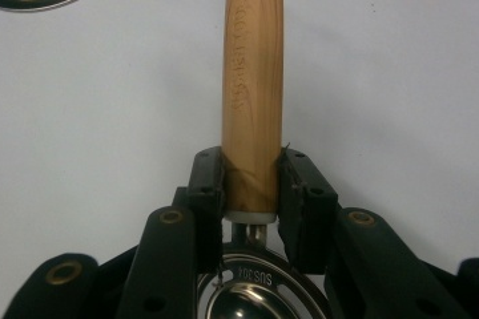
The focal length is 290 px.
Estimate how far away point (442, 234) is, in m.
0.147
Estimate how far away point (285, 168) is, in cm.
9.4
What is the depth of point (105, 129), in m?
0.180
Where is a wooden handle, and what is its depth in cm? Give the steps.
Pixel: (253, 65)
Endpoints: (223, 108), (281, 109)
Size in the image = √((281 - 223)² + (109 - 108)²) = 58 px
Physical size ≈ 2.0 cm
Distance from the camera = focal length · physical size / size in the image = 290 · 2.0 / 58 = 10.0 cm
